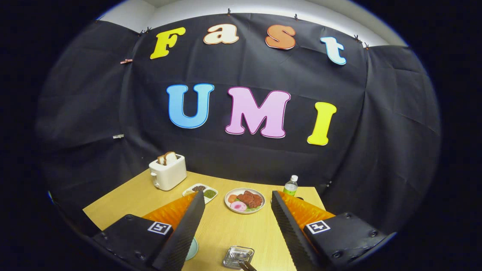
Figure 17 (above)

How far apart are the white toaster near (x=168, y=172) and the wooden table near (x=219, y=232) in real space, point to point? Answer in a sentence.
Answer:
From the white toaster near (x=168, y=172) to the wooden table near (x=219, y=232) it is 17.1 in.
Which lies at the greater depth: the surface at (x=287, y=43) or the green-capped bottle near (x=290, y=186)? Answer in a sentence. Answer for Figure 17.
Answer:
For the surface at (x=287, y=43) versus the green-capped bottle near (x=290, y=186), the deeper object is the surface at (x=287, y=43).
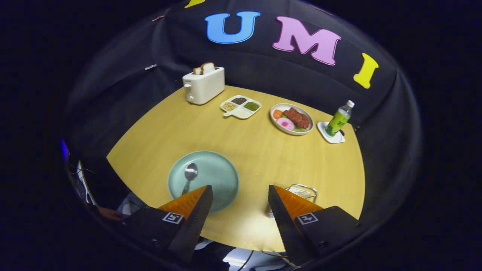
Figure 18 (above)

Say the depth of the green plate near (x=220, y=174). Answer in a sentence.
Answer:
The distance from the camera to the green plate near (x=220, y=174) is 13.1 in.
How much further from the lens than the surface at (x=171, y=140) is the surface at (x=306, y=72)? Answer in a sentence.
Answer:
Seen from the camera, the surface at (x=306, y=72) lies further off than the surface at (x=171, y=140) by about 4.0 in.
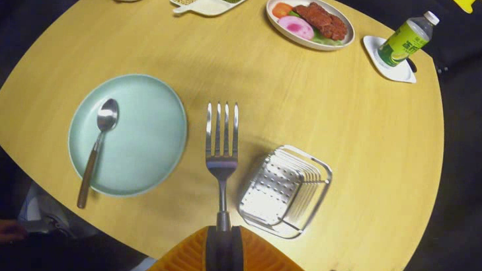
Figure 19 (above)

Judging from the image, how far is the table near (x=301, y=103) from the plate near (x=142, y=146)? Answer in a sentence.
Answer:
The distance from the table near (x=301, y=103) to the plate near (x=142, y=146) is 10.4 in.
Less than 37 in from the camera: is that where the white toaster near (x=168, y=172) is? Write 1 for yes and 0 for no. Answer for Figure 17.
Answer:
1
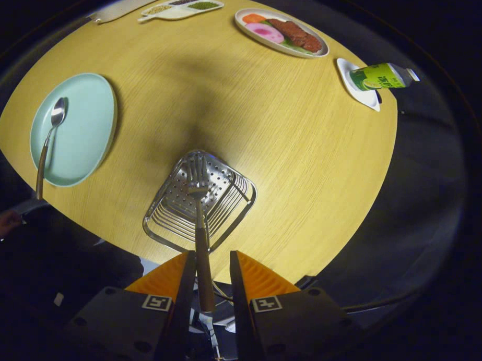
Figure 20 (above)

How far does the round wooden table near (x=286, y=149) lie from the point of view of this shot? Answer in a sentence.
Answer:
Looking through the camera, the round wooden table near (x=286, y=149) is about 9.9 in away.
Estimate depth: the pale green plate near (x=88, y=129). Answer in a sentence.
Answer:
Relative to the camera, the pale green plate near (x=88, y=129) sits at a depth of 6.7 in.
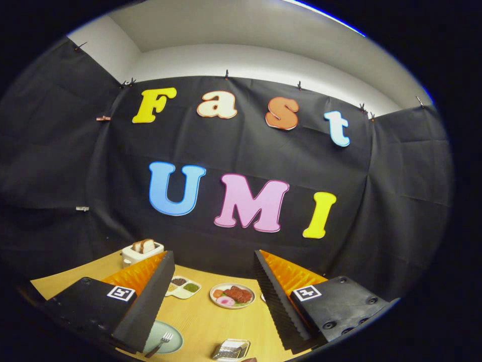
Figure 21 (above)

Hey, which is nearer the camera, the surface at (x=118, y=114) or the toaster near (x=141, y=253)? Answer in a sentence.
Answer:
For the surface at (x=118, y=114) versus the toaster near (x=141, y=253), closer to the camera is the toaster near (x=141, y=253).
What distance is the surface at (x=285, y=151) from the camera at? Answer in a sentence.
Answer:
The range from the camera to the surface at (x=285, y=151) is 33.6 in.
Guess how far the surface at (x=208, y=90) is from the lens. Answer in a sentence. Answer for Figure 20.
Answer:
The scene depth at the surface at (x=208, y=90) is 8.3 in.
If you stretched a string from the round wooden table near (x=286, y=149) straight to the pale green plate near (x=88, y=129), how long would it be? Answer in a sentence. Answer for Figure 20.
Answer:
As the crow flies, the round wooden table near (x=286, y=149) to the pale green plate near (x=88, y=129) is 12.2 in.
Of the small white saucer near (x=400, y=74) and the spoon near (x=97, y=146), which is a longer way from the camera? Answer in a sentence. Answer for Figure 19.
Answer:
Of the small white saucer near (x=400, y=74) and the spoon near (x=97, y=146), the more distant from the viewpoint is the small white saucer.
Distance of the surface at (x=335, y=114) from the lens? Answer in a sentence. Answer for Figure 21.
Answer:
The photo places the surface at (x=335, y=114) at a depth of 33.8 in.
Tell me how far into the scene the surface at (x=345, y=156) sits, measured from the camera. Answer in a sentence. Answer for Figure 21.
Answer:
Judging by eye, the surface at (x=345, y=156) is 33.0 in from the camera.
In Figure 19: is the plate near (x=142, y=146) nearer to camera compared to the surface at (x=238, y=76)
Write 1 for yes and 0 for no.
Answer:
1
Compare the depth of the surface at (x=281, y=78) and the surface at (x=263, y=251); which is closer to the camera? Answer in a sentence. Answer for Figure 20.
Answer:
Between the surface at (x=281, y=78) and the surface at (x=263, y=251), the one that comes first in depth is the surface at (x=281, y=78).
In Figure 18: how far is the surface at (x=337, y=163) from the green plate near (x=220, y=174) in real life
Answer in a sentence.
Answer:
The surface at (x=337, y=163) lies at a distance from the green plate near (x=220, y=174) of about 17.0 in.
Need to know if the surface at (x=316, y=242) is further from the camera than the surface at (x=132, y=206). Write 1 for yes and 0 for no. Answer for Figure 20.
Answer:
1
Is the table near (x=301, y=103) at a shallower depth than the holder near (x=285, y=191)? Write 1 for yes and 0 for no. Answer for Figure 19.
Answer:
0
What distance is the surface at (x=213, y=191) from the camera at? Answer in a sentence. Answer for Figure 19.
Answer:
The camera sees the surface at (x=213, y=191) at a depth of 11.7 in.
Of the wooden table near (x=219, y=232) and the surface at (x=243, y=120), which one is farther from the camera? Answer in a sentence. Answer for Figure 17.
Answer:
Measured from the camera, the farther of the surface at (x=243, y=120) and the wooden table near (x=219, y=232) is the surface at (x=243, y=120).
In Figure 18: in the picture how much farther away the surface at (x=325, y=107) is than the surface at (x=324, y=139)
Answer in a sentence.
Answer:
The difference in camera distance, the surface at (x=325, y=107) minus the surface at (x=324, y=139), is 7.2 in.
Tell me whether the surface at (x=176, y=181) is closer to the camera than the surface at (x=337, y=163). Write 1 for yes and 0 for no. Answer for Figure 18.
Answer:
1
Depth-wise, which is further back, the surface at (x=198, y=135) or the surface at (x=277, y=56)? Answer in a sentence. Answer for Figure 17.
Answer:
Ranking the surface at (x=198, y=135) and the surface at (x=277, y=56) by depth, the farther comes out as the surface at (x=198, y=135).
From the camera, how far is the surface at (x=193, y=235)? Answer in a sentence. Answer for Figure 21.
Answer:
The surface at (x=193, y=235) is at a depth of 33.3 in.
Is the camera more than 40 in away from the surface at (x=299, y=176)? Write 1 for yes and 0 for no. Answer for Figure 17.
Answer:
0
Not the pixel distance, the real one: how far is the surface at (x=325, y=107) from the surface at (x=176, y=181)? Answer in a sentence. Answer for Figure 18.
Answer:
Measured in 3D, the distance from the surface at (x=325, y=107) to the surface at (x=176, y=181) is 34.6 in.
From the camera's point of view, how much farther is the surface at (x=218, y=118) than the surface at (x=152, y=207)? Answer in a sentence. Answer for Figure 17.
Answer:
The depth of the surface at (x=218, y=118) exceeds that of the surface at (x=152, y=207) by 13.4 in.
